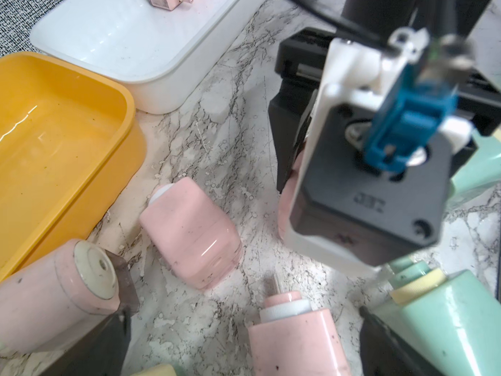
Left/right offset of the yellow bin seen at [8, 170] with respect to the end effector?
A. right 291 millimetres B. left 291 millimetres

B.

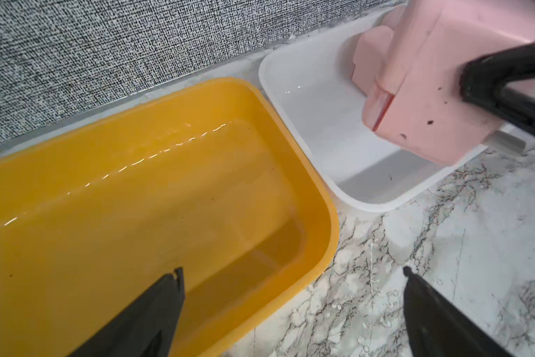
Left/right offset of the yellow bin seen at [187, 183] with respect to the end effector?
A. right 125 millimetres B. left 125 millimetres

B.

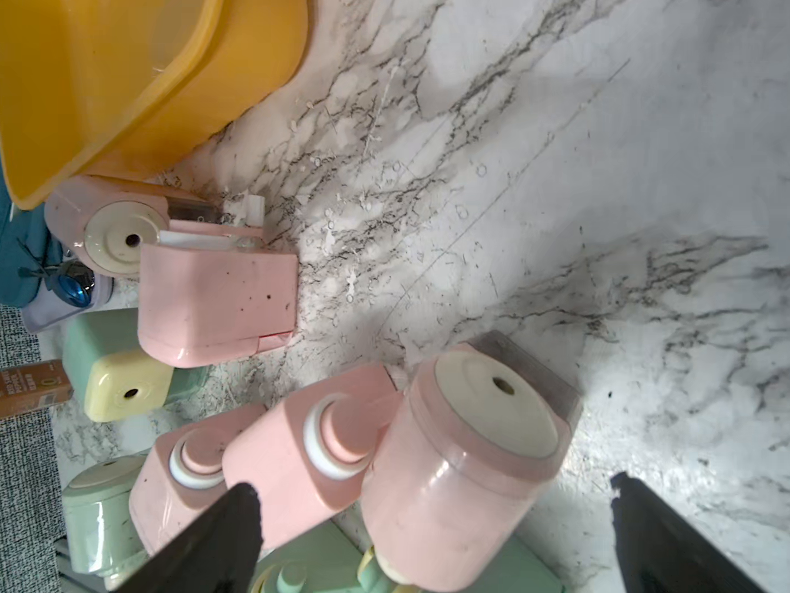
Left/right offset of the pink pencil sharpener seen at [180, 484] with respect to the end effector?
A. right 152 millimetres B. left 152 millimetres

B.

